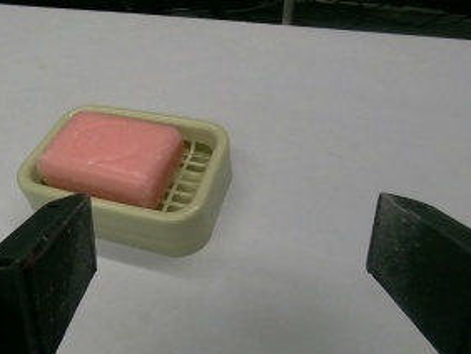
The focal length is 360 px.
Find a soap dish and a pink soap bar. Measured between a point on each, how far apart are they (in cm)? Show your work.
Soap dish: at (169, 229), depth ≈ 19.7 cm
Pink soap bar: at (112, 156), depth ≈ 20.8 cm
Offset across the image ≈ 5.3 cm
Depth offset = 20.8 − 19.7 = 1.1 cm
Total distance = √(offset across the image² + depth offset²) = √(5.3² + 1.1²) = 5.4 cm
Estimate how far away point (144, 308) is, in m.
0.196
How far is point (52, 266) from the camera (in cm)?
7.4
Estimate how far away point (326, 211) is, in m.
0.227
